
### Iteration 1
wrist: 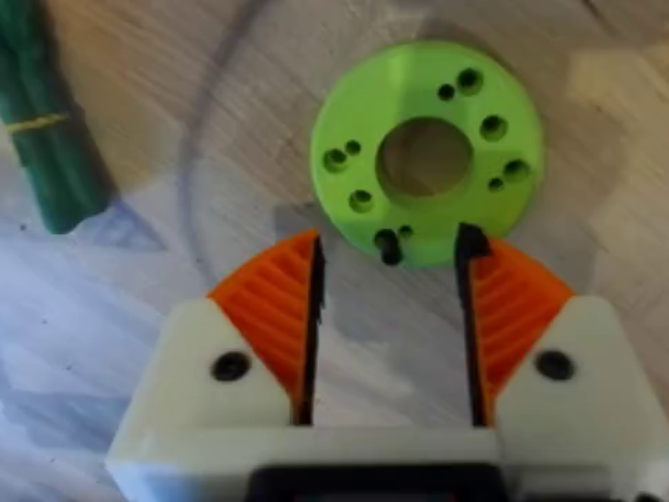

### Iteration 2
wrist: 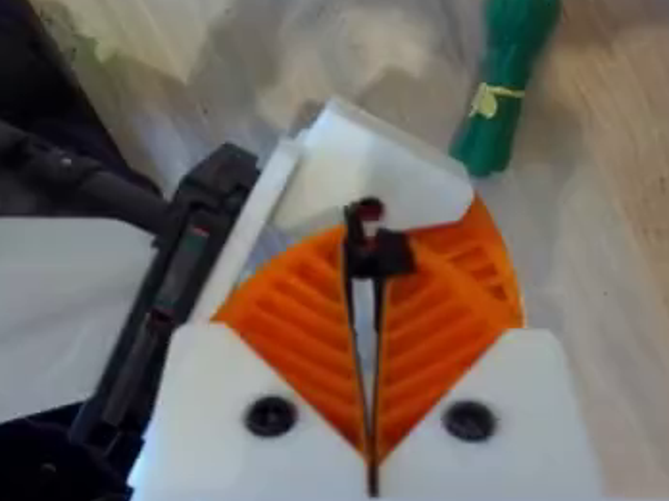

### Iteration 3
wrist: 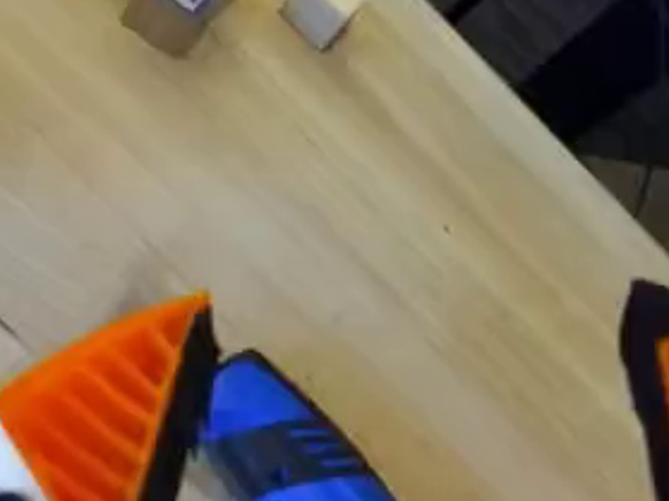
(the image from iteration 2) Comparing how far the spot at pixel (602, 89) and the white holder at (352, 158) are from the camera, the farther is the spot at pixel (602, 89).
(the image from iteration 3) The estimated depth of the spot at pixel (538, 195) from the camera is 50.9 cm.
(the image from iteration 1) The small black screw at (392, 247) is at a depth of 20.7 cm.
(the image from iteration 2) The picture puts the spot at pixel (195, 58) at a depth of 38.3 cm.
